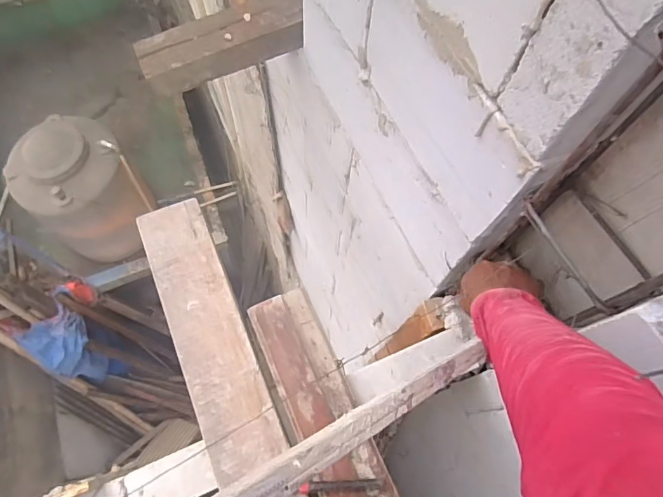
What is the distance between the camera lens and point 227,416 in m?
0.683

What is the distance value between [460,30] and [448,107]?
96 millimetres

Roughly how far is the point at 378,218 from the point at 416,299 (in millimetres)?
185

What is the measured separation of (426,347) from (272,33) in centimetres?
72.0

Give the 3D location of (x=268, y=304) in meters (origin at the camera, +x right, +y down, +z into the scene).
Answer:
(-0.107, 0.093, 0.751)

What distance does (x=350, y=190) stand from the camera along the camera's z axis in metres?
1.078

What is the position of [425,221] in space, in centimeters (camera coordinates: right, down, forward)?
(15.0, -4.5, 76.6)

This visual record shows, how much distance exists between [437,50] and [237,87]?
1357 millimetres

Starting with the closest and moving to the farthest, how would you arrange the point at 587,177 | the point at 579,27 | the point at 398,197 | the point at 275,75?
the point at 579,27 < the point at 587,177 < the point at 398,197 < the point at 275,75

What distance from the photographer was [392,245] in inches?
37.84

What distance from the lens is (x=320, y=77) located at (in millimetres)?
963

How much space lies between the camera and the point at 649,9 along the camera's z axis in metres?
0.309

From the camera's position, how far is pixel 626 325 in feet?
1.436

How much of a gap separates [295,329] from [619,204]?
0.465 meters

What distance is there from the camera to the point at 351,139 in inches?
36.98

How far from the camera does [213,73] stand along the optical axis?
3.337ft

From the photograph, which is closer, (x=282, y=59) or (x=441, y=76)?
(x=441, y=76)

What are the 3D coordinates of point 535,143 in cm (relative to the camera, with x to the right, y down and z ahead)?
(19.0, -9.9, 45.4)

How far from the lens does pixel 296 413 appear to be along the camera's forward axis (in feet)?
2.288

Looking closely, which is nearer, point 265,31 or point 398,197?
point 398,197

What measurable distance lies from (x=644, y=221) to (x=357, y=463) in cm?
47.7

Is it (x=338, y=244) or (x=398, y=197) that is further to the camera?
(x=338, y=244)

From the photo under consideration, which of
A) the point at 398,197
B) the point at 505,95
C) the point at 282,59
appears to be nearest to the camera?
the point at 505,95
